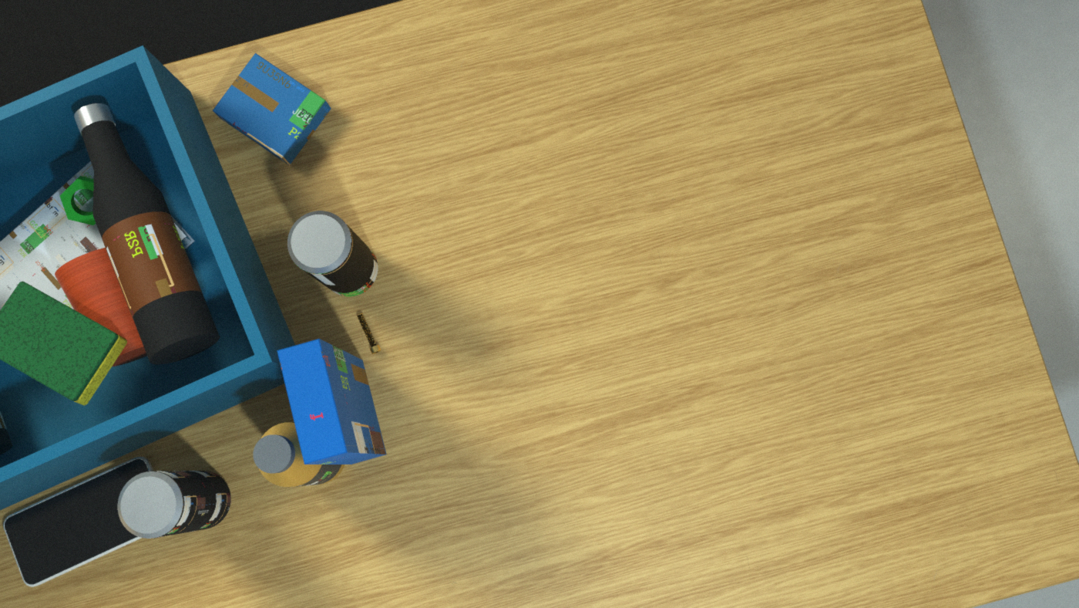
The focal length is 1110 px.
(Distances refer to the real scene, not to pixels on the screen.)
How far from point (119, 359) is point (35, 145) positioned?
0.222 metres

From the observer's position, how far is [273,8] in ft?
5.261

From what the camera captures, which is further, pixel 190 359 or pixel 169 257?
pixel 190 359

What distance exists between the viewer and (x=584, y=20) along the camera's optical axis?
42.20 inches

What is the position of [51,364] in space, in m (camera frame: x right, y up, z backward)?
(-0.407, -0.050, -0.924)

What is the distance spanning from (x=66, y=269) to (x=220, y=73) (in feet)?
0.816

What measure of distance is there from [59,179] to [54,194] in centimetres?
3.0

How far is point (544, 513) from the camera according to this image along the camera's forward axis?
3.299ft

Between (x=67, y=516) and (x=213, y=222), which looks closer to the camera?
(x=213, y=222)

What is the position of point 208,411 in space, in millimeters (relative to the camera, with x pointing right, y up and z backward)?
(-299, -97, -1001)

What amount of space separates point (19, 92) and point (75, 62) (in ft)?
0.391

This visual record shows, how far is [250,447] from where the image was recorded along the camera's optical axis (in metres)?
1.023

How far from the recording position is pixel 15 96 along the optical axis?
1.658m

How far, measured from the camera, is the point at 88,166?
1.040 m

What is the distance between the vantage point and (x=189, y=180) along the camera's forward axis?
937mm

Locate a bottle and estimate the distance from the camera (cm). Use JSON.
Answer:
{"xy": [144, 247], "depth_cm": 91.9}

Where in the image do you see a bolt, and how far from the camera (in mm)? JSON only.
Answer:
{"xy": [368, 335], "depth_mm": 1027}

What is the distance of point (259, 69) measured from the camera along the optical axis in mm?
1047

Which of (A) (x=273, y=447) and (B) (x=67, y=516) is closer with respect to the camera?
(A) (x=273, y=447)
